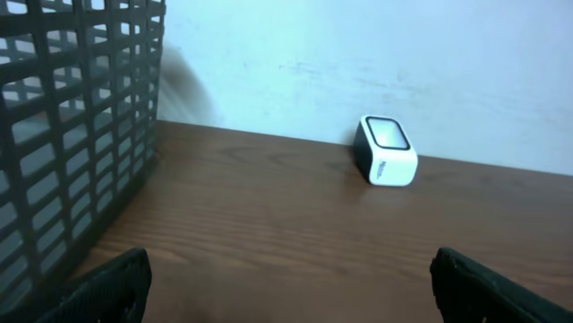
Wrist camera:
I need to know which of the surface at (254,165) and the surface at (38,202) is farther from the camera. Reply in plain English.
That would be the surface at (254,165).
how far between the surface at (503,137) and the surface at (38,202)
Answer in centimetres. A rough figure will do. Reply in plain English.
Around 82 centimetres.
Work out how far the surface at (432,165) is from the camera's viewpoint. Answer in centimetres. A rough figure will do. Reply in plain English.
I'd say 64 centimetres.
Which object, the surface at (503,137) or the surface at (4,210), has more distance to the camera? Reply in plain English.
It would be the surface at (503,137).
